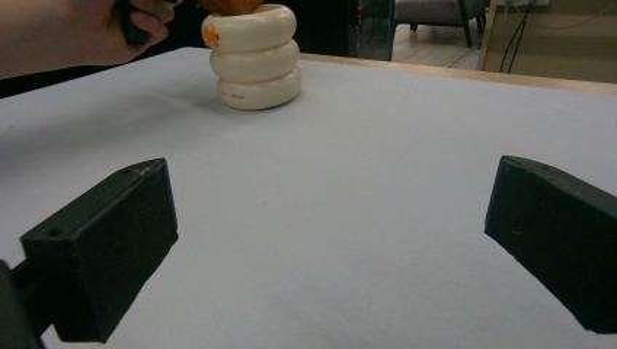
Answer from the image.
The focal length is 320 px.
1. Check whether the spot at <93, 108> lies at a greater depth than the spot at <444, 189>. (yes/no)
Yes
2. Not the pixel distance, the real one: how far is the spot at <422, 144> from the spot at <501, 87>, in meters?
0.164 m
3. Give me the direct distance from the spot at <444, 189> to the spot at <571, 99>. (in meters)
0.212 m
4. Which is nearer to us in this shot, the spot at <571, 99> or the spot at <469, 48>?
The spot at <571, 99>
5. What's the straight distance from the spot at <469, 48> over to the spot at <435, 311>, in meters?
3.487 m
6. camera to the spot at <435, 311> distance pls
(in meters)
0.148 m
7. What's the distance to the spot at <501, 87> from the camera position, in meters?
0.356 m
